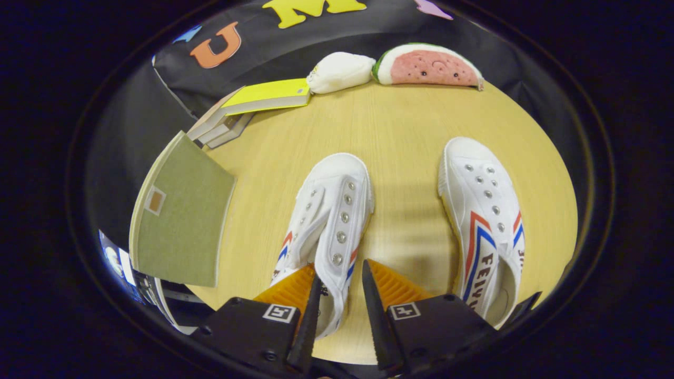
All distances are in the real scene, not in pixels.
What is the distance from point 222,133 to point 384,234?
1.770 ft

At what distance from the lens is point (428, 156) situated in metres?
0.209

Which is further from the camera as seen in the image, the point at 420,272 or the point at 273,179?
the point at 273,179

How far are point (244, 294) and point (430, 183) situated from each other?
338 mm

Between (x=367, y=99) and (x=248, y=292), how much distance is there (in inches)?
19.26

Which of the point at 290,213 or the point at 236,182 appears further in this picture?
the point at 236,182

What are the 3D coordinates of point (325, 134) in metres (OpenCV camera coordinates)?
(-0.032, -0.128, 0.303)

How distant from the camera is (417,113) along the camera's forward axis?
25.6 centimetres

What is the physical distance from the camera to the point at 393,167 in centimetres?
22.0

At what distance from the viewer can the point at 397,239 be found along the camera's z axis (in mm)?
173

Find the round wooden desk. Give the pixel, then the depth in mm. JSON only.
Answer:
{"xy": [400, 131], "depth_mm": 247}

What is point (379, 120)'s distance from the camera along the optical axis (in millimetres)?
276

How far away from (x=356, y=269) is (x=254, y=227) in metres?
0.181

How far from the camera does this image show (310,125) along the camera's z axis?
0.335 metres

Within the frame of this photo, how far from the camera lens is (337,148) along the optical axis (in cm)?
27.2

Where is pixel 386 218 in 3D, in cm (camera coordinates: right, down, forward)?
(5.2, 3.3, 18.9)

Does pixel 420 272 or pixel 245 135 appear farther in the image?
pixel 245 135

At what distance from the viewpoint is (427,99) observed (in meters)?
0.270
